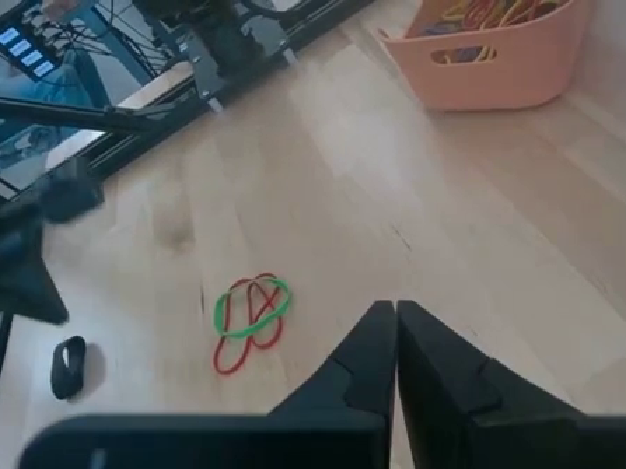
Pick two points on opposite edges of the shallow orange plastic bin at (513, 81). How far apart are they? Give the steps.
True span: about 12.9 cm
Edge pixels: (391, 55), (577, 55)
Span in pixels = 577 - 391 = 186 px
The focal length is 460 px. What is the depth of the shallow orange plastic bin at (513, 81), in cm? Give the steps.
Depth = focal length * true span / span in pixels = 460 * 12.9 / 186 = 31.9 cm
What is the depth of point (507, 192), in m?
0.309
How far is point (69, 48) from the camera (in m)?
1.670
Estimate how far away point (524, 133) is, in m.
0.331
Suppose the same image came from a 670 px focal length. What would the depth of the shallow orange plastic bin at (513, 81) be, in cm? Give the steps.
Depth = focal length * true span / span in pixels = 670 * 12.9 / 186 = 46.5 cm
